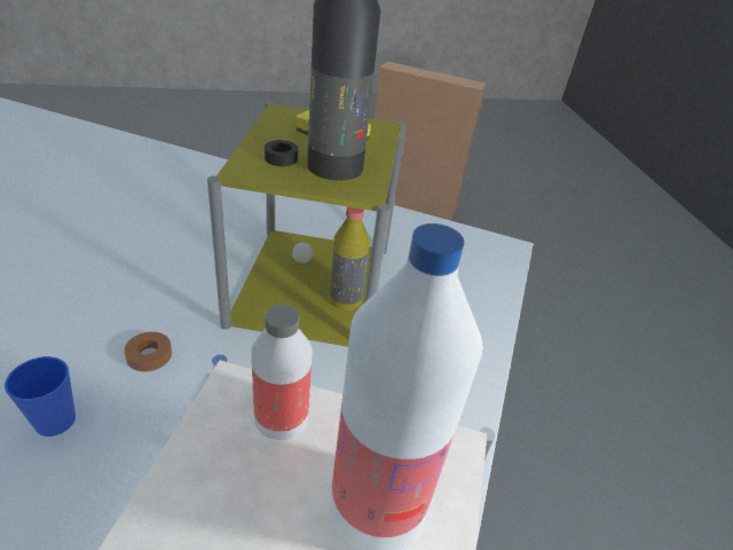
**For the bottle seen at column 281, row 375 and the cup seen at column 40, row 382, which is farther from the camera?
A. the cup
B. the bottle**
A

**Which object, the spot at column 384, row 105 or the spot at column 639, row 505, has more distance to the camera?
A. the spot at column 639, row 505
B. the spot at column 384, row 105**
B

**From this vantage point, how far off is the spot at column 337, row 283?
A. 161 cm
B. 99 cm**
B

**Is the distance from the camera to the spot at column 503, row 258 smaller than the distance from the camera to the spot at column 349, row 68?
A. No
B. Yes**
A

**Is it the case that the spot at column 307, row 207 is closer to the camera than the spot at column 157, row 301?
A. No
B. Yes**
A

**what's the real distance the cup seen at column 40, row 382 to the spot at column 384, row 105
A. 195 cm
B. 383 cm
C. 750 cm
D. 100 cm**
A

